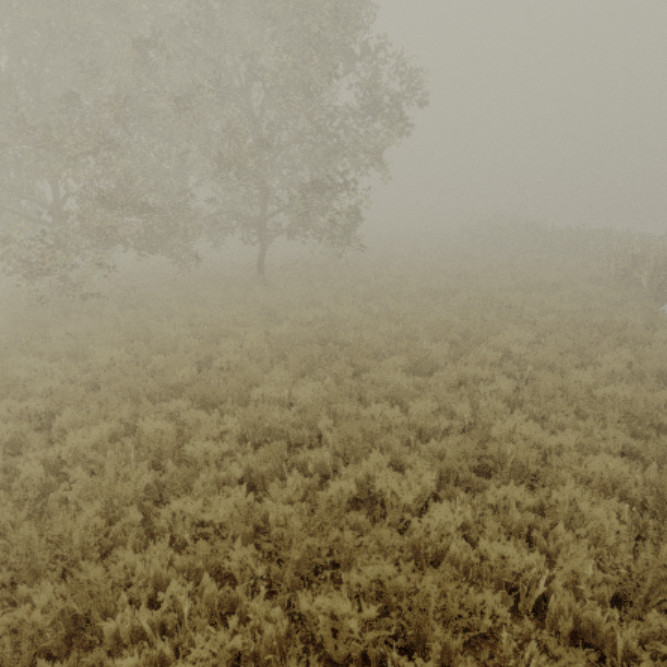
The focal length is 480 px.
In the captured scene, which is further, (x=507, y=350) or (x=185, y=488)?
(x=507, y=350)

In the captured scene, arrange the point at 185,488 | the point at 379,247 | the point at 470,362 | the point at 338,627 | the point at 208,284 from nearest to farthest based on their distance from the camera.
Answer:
the point at 338,627
the point at 185,488
the point at 470,362
the point at 208,284
the point at 379,247

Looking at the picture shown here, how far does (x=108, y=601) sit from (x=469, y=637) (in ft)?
10.7

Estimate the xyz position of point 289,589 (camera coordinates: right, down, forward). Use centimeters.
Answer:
(-46, 260, 480)

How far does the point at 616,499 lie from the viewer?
595 cm

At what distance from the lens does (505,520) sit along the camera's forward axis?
5836 mm

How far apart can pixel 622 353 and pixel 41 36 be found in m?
18.9

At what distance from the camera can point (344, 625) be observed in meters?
3.84

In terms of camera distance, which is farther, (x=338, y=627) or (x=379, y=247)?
(x=379, y=247)

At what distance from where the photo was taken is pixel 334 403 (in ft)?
26.9

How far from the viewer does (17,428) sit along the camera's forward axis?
7142 millimetres

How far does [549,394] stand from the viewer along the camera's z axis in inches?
344

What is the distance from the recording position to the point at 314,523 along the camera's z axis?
531 centimetres

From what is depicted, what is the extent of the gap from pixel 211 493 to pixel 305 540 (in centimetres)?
169

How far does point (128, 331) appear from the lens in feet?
41.4

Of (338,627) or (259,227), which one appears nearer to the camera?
(338,627)

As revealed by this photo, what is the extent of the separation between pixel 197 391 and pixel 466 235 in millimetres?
29817

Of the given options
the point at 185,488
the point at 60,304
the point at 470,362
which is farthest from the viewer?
the point at 60,304

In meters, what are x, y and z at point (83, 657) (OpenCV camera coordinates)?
(-2.18, 2.82, 3.96)

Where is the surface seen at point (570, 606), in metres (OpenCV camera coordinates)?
(2.11, 2.47, 4.47)

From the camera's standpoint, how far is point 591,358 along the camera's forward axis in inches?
427

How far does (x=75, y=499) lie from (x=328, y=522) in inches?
120

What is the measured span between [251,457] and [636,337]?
411 inches
